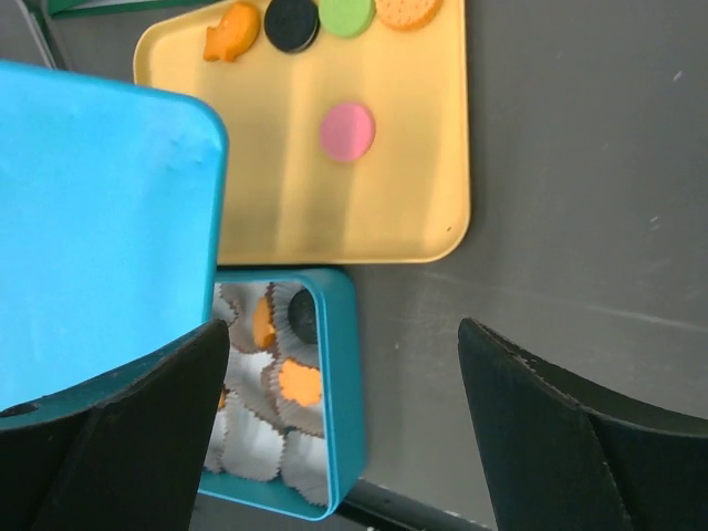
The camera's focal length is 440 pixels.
Which way should the gripper move sideways to back away from the lid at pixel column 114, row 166, right or left, from the camera's view?
right
If the left side of the image is trimmed away right up to the gripper, is the lid removed?
yes
If a tracker's offset is estimated x minus true x (rightward positive), and it put the estimate on the orange cookie at pixel column 402, row 17 when the truth was the black cookie at pixel column 291, row 22, is the offset positive or negative?
positive
Which way would a fan aimed from the black cookie at pixel column 291, row 22 at the orange cookie at pixel column 402, row 17 push the air, left or right as seen by the camera?
right
